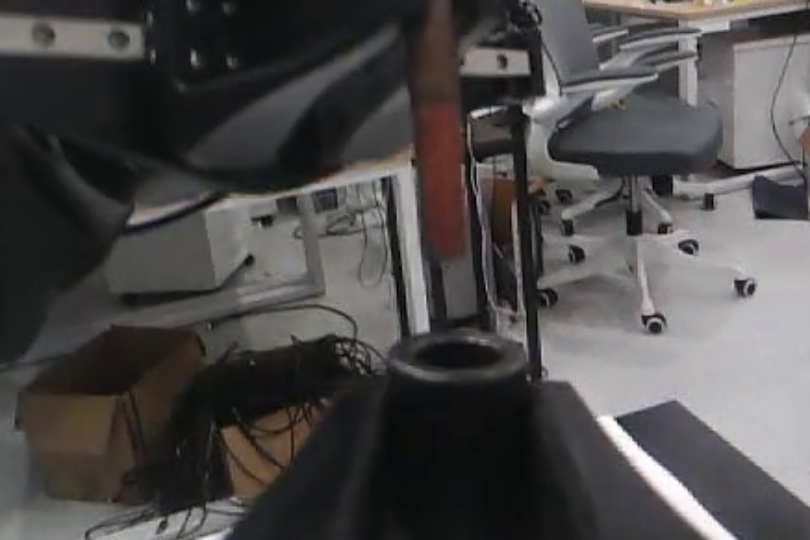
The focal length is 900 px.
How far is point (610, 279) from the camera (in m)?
3.014
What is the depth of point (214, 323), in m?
2.962
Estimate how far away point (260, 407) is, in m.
2.021
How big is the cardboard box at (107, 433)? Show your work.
Real size ≈ 43.2 cm
Edge pixels: (103, 500), (115, 328)
Size in pixels = √((115 - 103)² + (500 - 328)²) = 172 px
